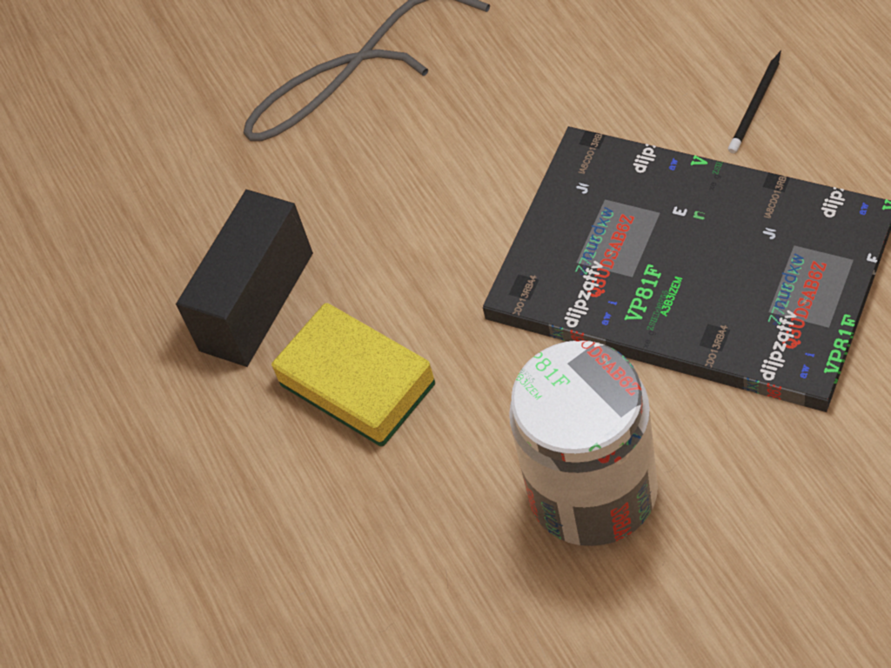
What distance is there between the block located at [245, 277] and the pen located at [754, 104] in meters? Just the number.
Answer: 0.40
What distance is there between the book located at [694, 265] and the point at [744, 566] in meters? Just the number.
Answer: 0.22
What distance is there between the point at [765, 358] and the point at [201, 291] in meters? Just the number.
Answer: 0.39
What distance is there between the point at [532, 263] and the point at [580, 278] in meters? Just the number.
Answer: 0.04
